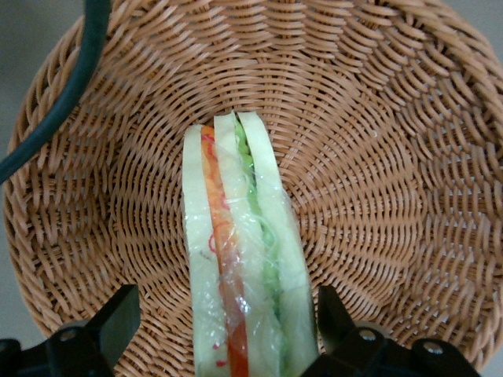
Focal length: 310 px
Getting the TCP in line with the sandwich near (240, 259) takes 1 cm right and 3 cm up.
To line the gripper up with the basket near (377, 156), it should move 9 cm right and 7 cm up.
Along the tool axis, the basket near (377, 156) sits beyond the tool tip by 4 cm.
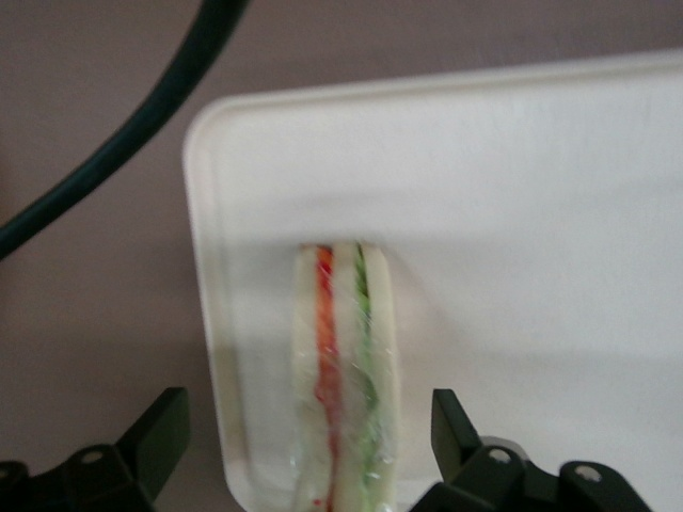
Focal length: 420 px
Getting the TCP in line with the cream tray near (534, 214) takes 11 cm right and 7 cm up.
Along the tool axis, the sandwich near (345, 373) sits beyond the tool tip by 2 cm.
